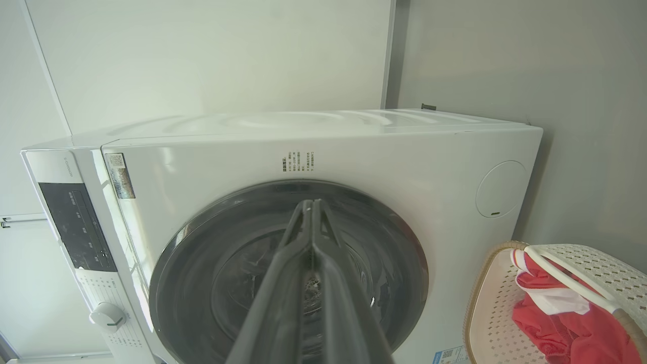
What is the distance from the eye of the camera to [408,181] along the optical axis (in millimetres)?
422

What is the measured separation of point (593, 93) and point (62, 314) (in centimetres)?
185.2

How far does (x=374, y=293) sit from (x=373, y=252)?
0.290 ft

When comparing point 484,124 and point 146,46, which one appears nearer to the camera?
point 484,124

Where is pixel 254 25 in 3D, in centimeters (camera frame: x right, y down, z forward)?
(-22.8, -57.7, 82.0)

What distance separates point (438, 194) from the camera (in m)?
0.44

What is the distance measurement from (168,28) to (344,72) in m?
0.59

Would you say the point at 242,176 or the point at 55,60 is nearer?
the point at 242,176

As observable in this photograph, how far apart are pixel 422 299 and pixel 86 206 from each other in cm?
62.3

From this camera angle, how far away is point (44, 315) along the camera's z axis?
103.5 cm

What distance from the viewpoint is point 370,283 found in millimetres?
471

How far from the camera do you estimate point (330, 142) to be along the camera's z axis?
37.6 cm

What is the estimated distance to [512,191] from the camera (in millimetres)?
467

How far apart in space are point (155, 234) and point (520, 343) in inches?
26.56

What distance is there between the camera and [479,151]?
0.42m

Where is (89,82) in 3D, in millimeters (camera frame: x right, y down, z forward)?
(-769, -386, 792)

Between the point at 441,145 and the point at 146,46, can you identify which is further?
the point at 146,46

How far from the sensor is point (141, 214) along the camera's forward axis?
0.38m

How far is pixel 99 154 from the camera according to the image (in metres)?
0.36

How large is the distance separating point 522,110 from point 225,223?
2.037ft

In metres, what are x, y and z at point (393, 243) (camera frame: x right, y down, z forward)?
(0.124, 0.077, 0.441)
